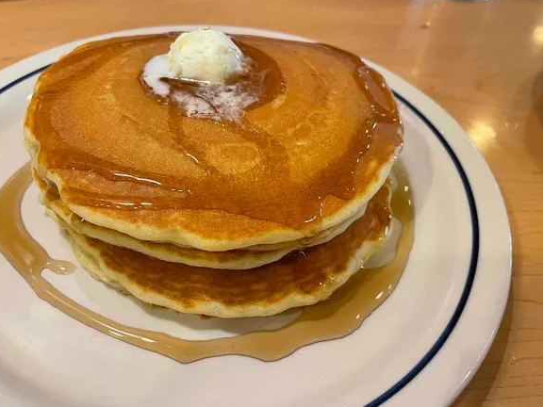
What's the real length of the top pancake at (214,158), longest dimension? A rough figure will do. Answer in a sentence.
The estimated length of the top pancake at (214,158) is 14cm.
